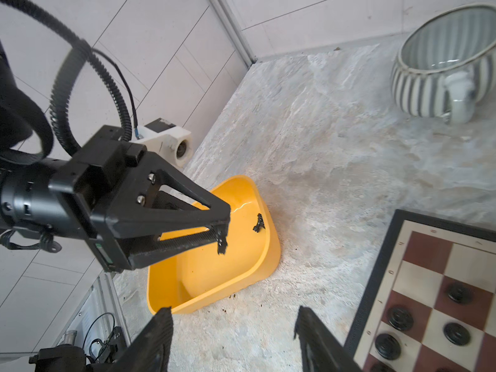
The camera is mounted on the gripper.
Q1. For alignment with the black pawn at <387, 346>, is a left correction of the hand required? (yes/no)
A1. no

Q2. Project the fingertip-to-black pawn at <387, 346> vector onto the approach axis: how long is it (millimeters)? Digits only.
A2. 52

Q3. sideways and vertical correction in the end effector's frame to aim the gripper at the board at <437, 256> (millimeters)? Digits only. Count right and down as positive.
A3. (202, 49)

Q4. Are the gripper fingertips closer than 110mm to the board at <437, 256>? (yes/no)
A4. no

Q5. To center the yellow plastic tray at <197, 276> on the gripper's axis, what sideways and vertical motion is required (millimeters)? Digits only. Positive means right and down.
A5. (-62, 207)

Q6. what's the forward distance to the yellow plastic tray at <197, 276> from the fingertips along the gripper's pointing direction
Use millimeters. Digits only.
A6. 228

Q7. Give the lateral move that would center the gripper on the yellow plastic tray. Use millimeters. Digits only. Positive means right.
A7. -62

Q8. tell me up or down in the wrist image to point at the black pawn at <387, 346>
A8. down

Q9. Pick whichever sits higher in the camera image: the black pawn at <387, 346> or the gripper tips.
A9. the gripper tips

